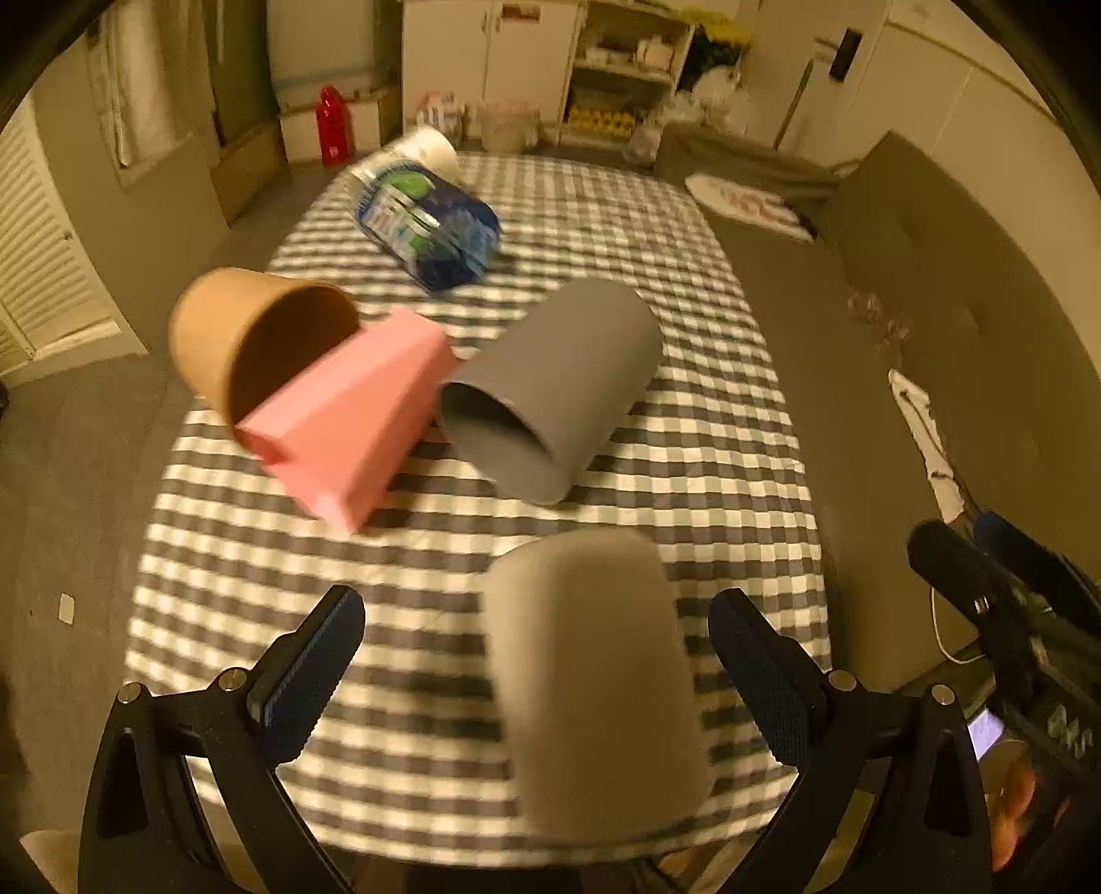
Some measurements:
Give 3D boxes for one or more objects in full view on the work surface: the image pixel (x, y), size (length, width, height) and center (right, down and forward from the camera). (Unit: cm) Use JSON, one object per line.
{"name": "pink cup", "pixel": [336, 435], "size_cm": [9.5, 6.2, 6.4], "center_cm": [-8.4, -1.6, 17.8]}
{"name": "gray cup", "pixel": [532, 410], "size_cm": [9.2, 7.1, 6.8], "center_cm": [0.4, -3.0, 19.9]}

